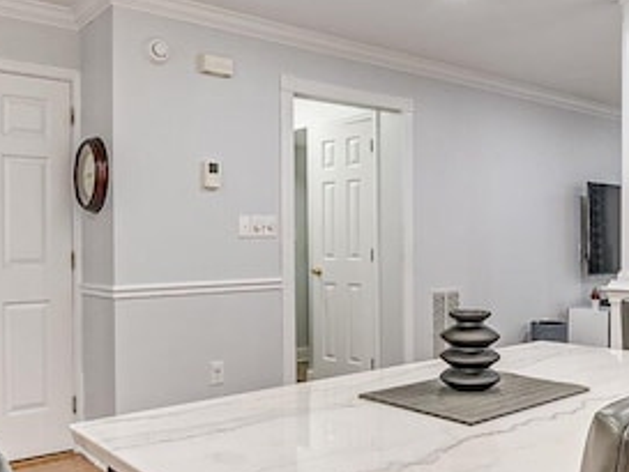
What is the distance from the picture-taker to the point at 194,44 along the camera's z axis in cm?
364

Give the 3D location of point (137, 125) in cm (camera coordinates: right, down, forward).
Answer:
(-85, -54, 346)

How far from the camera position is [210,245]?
3.69 metres

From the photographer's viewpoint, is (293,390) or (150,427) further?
(293,390)

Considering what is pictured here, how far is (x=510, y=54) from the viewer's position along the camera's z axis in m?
4.45

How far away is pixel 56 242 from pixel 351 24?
6.45 ft

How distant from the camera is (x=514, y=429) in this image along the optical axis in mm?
1417

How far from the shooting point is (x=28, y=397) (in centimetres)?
363

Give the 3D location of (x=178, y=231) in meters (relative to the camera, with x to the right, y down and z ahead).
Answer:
(-0.68, -0.02, 3.59)

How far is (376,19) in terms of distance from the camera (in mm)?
3779

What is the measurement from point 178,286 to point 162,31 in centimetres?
128

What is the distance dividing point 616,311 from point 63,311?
2.82m

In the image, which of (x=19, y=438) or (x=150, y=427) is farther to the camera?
(x=19, y=438)

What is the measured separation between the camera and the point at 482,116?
5.05 meters

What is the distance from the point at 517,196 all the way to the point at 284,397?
3.97m

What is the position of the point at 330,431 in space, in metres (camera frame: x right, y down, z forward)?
(0.04, 0.41, 1.44)

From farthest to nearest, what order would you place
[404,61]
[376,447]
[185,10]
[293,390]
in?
1. [404,61]
2. [185,10]
3. [293,390]
4. [376,447]

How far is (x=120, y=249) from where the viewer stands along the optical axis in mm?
3413

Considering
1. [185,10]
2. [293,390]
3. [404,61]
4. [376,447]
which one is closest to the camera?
[376,447]

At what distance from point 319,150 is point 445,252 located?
1272mm

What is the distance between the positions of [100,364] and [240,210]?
1056 millimetres

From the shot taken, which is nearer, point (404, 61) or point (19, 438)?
point (19, 438)

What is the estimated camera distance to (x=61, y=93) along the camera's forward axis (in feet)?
12.2
